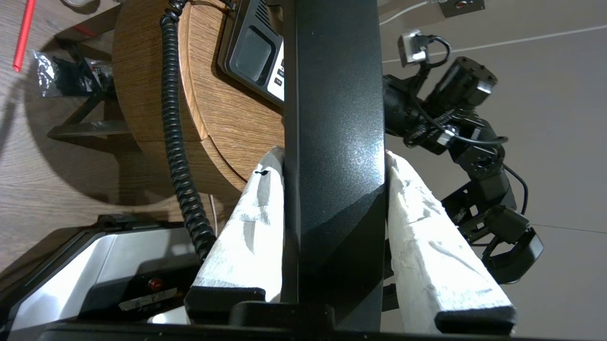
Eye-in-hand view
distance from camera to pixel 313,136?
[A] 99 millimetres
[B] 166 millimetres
[A]
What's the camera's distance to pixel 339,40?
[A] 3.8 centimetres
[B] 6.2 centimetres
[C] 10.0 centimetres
[C]
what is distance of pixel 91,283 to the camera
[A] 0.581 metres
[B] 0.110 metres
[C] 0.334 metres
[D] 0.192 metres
[A]
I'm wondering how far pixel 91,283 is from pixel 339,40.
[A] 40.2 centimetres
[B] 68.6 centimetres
[B]
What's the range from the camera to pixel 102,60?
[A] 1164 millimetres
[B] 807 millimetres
[B]
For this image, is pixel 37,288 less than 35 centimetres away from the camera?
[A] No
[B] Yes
[A]
